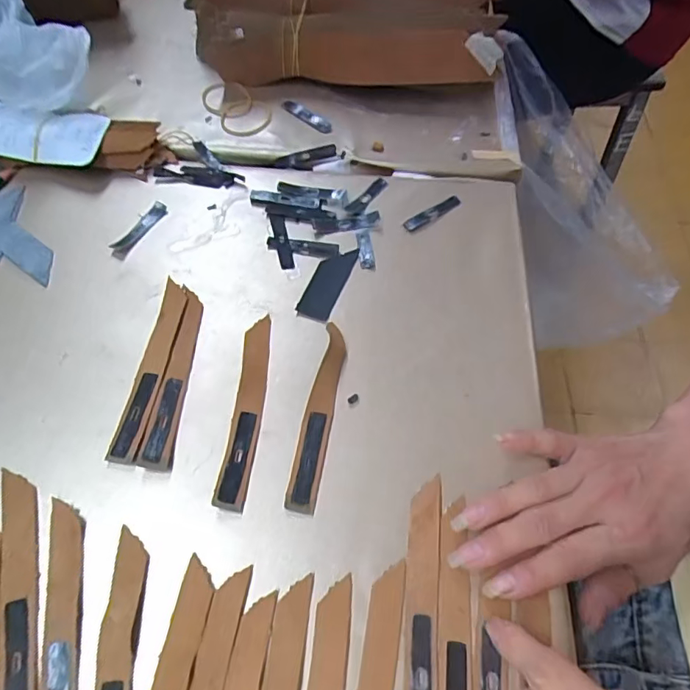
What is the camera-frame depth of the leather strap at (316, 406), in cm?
30.8
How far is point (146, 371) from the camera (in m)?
0.318
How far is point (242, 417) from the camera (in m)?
0.307
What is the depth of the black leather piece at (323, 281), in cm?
36.3
